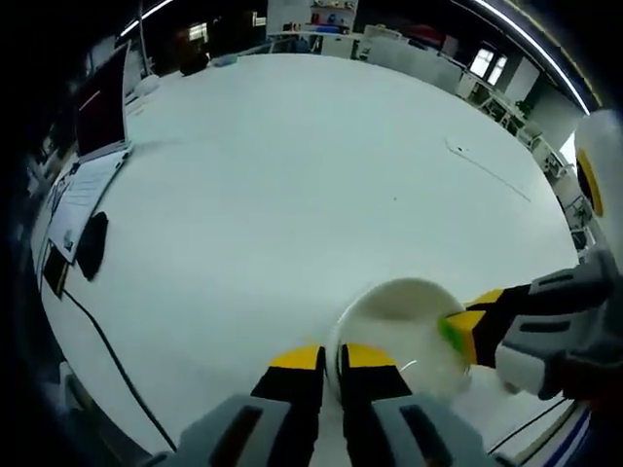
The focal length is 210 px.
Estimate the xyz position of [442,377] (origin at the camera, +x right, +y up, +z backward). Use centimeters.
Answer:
(8.2, -8.9, -10.8)

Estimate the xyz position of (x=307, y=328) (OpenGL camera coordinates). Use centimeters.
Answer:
(-1.7, -6.6, -17.0)

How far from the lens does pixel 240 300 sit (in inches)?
6.77

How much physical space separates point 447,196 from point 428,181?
0.036 meters

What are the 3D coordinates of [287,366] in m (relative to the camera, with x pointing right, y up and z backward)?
(-0.018, -0.052, -0.082)

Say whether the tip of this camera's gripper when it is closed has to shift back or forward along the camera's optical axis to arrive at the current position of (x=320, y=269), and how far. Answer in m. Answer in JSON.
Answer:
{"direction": "forward", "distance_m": 0.069}

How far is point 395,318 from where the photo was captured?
132 mm

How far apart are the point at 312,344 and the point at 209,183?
223 mm

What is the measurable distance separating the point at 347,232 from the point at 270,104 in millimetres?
313

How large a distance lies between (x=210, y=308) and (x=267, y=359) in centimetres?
7.0

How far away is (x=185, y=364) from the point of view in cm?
13.8

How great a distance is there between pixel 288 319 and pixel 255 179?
0.548 feet

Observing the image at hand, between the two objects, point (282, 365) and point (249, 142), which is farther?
point (249, 142)

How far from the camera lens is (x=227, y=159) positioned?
0.787ft

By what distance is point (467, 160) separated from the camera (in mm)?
323

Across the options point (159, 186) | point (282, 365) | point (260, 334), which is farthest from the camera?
point (159, 186)

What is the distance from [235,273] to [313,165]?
0.163m

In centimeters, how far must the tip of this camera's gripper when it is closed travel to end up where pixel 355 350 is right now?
3.5

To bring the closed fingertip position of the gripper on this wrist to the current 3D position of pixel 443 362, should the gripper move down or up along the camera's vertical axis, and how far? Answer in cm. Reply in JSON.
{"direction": "down", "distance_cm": 2.8}

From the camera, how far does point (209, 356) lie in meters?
0.146

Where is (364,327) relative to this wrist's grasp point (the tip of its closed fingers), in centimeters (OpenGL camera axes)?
(2.7, 0.1, -0.3)

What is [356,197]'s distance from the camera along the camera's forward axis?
0.234 m

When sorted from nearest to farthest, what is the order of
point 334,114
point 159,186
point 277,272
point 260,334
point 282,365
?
1. point 282,365
2. point 260,334
3. point 277,272
4. point 159,186
5. point 334,114

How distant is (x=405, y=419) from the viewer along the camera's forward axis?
45 millimetres

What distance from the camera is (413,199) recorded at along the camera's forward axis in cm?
24.5

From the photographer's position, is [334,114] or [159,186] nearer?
[159,186]

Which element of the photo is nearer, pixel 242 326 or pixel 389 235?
pixel 242 326
